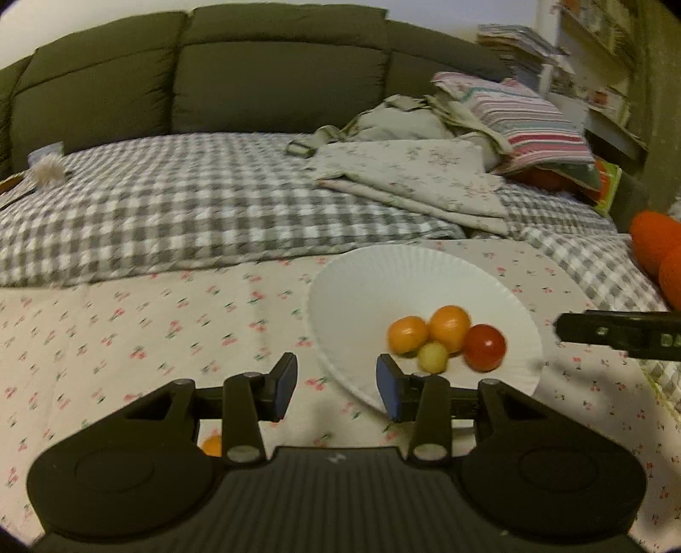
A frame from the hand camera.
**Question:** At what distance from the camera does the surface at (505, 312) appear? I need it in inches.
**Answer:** about 11.2 in

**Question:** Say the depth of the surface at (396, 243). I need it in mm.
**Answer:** about 392 mm

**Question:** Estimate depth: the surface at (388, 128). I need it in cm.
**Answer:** about 61.2 cm

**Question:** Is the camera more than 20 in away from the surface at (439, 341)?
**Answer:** no

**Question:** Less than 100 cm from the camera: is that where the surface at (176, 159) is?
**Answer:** yes

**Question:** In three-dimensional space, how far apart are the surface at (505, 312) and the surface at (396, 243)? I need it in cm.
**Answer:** about 16.4 cm

